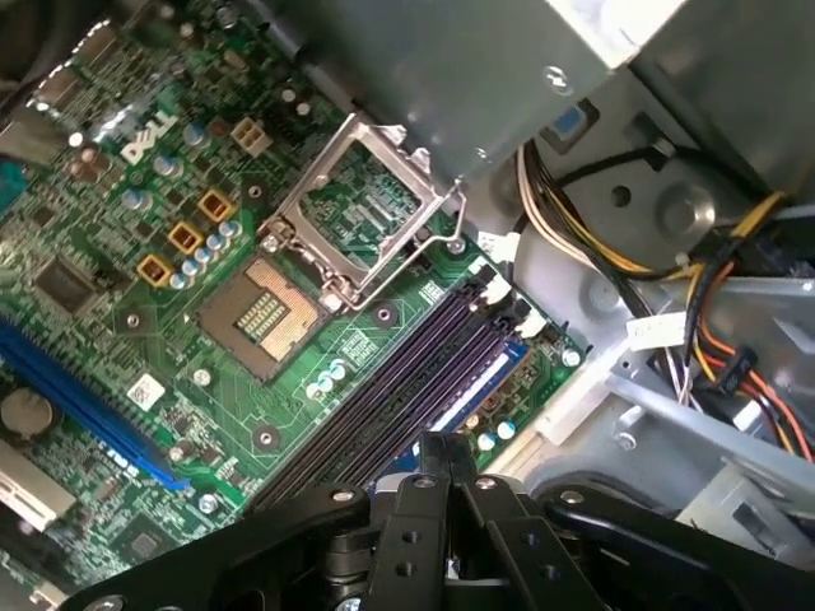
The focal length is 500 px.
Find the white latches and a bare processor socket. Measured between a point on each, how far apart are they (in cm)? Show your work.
White latches: pixel (497, 295), depth ≈ 20.3 cm
Bare processor socket: pixel (266, 312), depth ≈ 21.5 cm
Difference in the image plane ≈ 9.6 cm
Depth difference = 21.5 - 20.3 = 1.2 cm
Total distance = √(difference in the image plane² + depth difference²) = √(9.6² + 1.2²) = 9.7 cm
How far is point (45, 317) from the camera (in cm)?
20.9
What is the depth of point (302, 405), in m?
0.220
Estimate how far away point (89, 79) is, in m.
0.202
